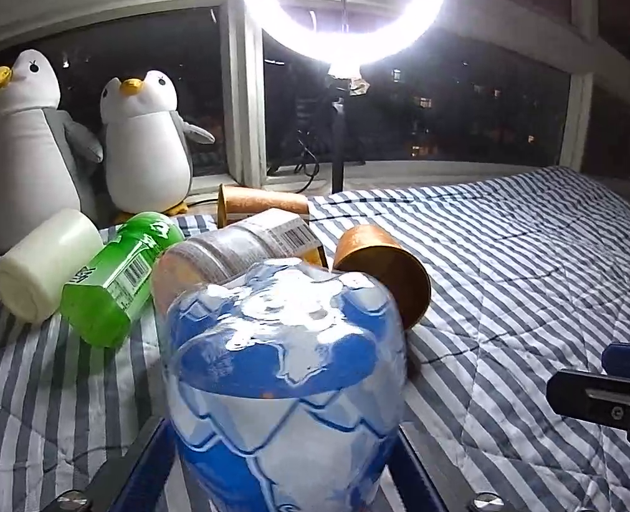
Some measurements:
- Which has the larger distance to the camera, pixel (419,200) or pixel (65,123)?
- pixel (419,200)
- Along the camera's optical axis, how much farther is pixel (582,294) than pixel (75,263), in centimeters?
- 4.8 cm
- What is the direct line distance between pixel (55,466) and pixel (65,123), in centimeters?
- 43.3 cm
- Along the viewing direction, how far away is pixel (88,249), in centimeters?
- 31.1 cm
- Find the depth of pixel (55,466). Use centimeters.
- 15.6 cm
